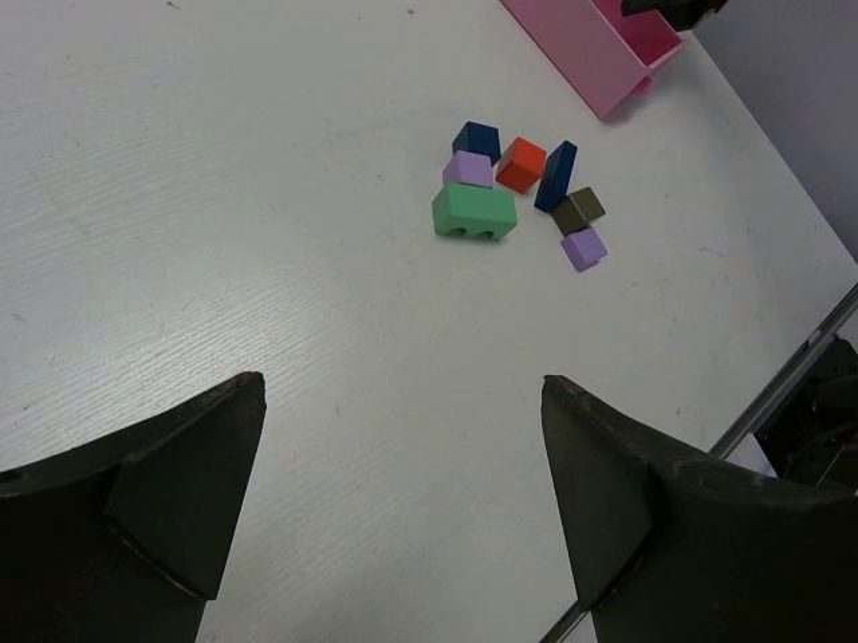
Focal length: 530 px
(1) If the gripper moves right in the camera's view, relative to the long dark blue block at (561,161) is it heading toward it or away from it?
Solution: toward it
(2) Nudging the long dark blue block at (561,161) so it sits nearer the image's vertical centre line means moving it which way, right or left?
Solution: left
